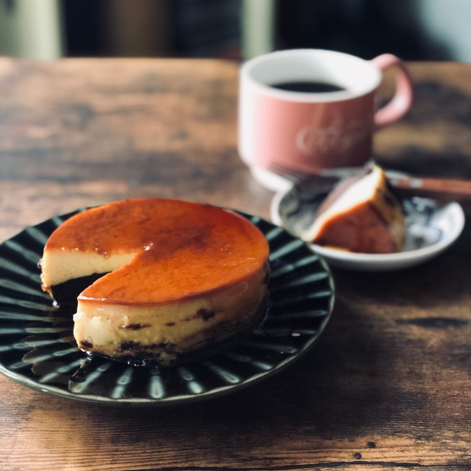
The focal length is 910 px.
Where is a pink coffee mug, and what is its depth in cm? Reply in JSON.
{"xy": [315, 114], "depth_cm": 58.5}
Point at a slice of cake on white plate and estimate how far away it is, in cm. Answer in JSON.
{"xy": [360, 216], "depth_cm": 51.7}
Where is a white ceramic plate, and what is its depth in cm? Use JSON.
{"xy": [419, 231], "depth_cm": 55.5}
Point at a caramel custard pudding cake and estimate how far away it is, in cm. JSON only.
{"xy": [157, 278], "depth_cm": 43.8}
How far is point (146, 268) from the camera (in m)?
0.44
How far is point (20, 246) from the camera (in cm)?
49.0
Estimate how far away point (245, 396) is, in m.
0.44
